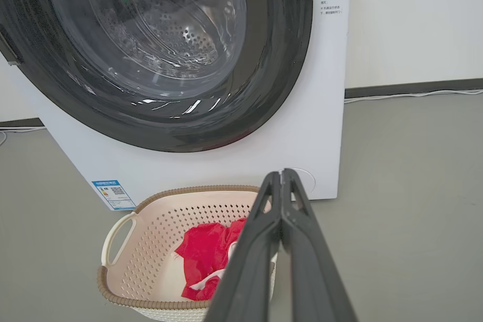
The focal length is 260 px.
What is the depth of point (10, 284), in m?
0.591
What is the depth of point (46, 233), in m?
0.702
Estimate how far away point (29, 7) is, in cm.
39.0
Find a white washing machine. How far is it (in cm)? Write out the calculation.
Location: (173, 42)
Opposite edges: (15, 77), (344, 77)
Span in pixels = 344 - 15 = 329 px
True span ≈ 60.6 cm
Depth = focal length · true span / span in pixels = 260 · 60.6 / 329 = 47.9 cm
